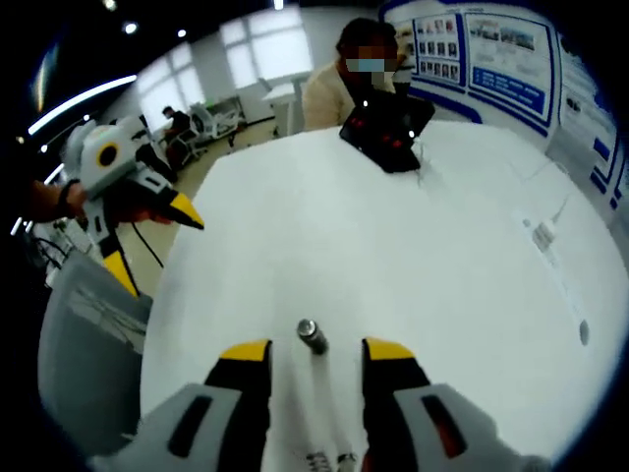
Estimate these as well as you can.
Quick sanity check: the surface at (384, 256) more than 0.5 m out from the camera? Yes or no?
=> No
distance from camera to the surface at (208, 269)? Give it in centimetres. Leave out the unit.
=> 24.8
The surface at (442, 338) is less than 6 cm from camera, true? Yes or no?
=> No
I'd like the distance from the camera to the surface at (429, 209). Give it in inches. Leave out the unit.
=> 9.9
